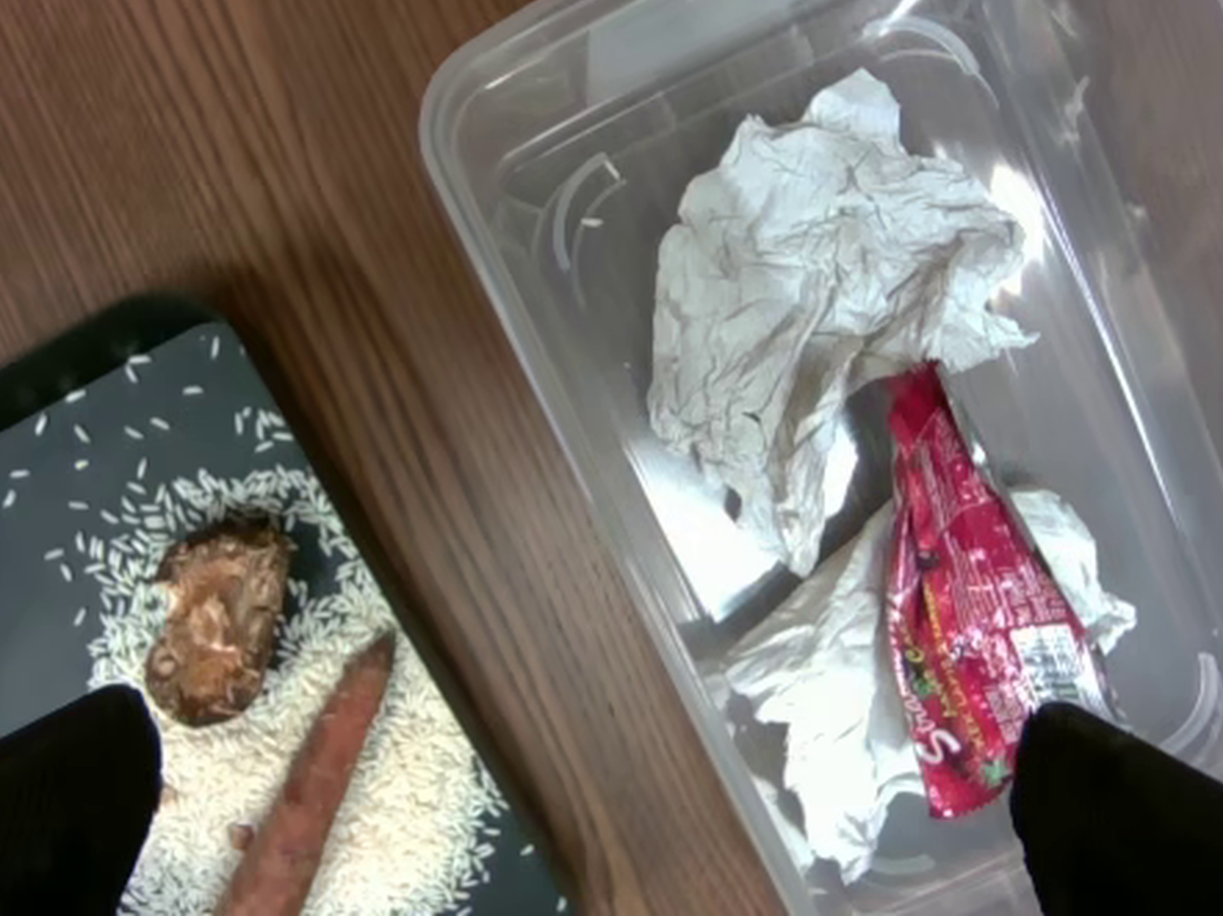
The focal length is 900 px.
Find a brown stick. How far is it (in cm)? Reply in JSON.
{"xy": [275, 873], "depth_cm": 28.7}
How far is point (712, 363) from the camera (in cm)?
28.5
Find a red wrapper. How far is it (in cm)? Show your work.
Location: (989, 643)
Edge pixels: (886, 605), (1045, 565)
Apparent size = sqrt((1045 - 886)^2 + (605 - 565)^2) = 164 px
Actual size ≈ 4.8 cm
Depth = focal length * actual size / apparent size = 900 * 4.8 / 164 = 26.3 cm
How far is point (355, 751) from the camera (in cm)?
29.6
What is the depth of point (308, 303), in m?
0.294
